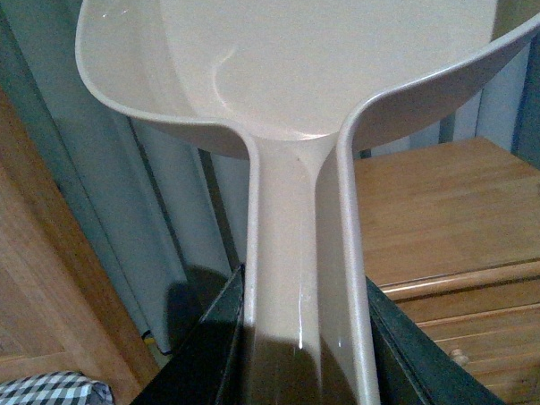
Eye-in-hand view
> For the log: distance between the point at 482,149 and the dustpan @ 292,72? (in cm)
73.1
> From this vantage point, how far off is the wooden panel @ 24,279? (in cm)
39.1
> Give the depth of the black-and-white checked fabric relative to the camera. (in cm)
44.8
